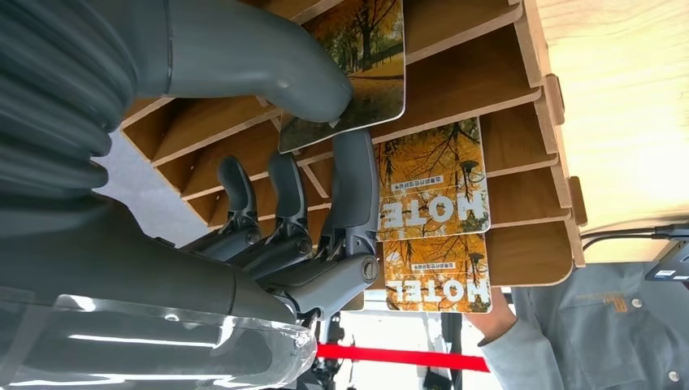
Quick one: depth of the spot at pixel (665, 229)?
Roughly 40.1 cm from the viewpoint.

